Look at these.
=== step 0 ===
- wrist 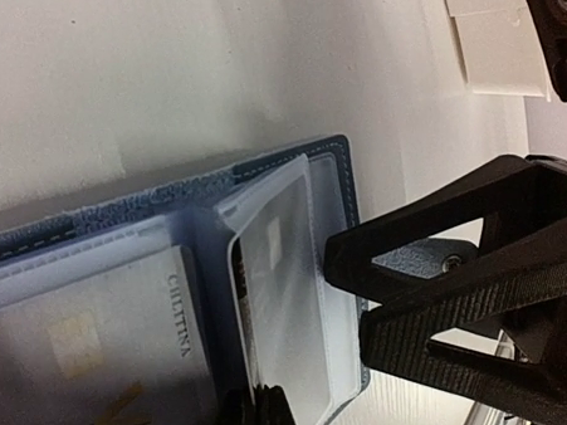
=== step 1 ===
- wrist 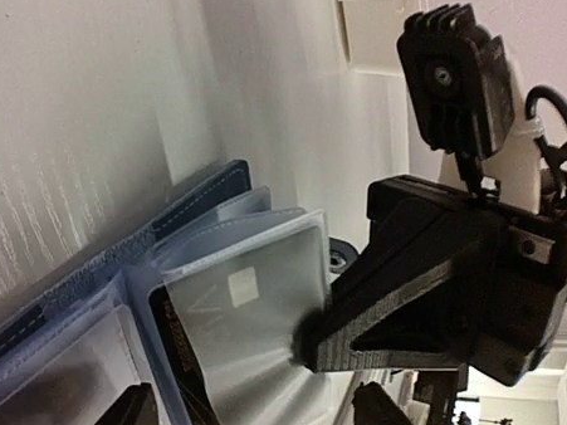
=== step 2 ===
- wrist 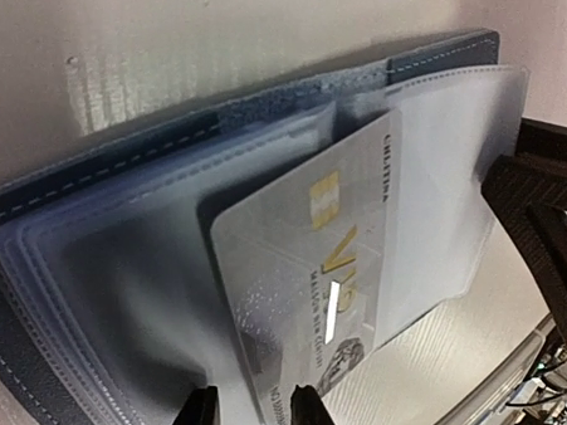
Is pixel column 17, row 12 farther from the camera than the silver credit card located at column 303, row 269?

No

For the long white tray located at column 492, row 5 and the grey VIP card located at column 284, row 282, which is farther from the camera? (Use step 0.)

The long white tray is more distant.

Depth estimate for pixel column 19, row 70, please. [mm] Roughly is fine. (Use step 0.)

Depth: 68 mm.

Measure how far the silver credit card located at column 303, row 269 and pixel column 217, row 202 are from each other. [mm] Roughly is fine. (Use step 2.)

About 30 mm, straight-line.

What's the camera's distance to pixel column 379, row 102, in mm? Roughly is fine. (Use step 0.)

Approximately 177 mm.

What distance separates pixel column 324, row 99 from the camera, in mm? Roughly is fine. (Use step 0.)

Pixel column 324, row 99 sits about 145 mm away.

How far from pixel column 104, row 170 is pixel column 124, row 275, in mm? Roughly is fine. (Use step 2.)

roughly 19 mm

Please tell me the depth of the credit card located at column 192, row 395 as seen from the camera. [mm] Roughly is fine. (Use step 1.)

About 114 mm from the camera.

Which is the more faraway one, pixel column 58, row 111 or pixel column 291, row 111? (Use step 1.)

Pixel column 291, row 111, I'd say.

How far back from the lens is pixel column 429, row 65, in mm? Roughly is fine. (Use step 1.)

Roughly 141 mm.

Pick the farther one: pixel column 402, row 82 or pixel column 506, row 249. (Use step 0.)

Probably pixel column 402, row 82.

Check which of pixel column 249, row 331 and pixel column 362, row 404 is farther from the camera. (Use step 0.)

The more distant is pixel column 362, row 404.

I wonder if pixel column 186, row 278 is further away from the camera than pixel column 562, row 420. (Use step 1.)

No

